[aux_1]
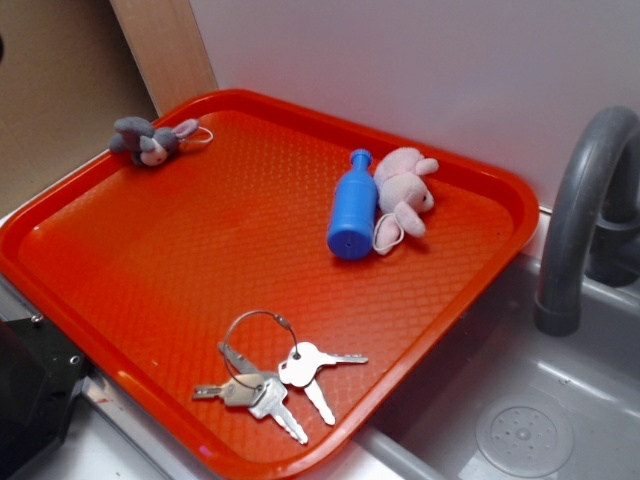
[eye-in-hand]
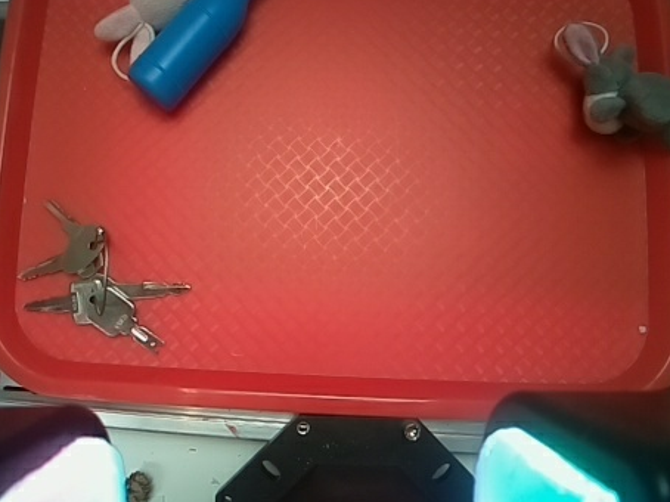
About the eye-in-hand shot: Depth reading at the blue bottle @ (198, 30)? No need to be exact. around 11 in
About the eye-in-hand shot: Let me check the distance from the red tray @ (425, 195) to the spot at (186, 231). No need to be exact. around 6 in
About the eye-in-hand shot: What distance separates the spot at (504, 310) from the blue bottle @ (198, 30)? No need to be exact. around 10 in
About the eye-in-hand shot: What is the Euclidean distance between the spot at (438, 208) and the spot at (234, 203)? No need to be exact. around 5 in
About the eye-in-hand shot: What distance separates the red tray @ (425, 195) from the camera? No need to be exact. around 12 in
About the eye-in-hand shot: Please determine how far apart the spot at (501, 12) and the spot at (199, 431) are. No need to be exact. around 13 in
